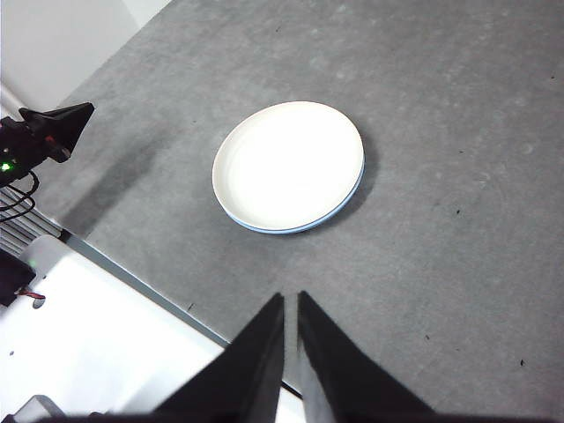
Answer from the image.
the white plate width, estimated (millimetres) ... 199
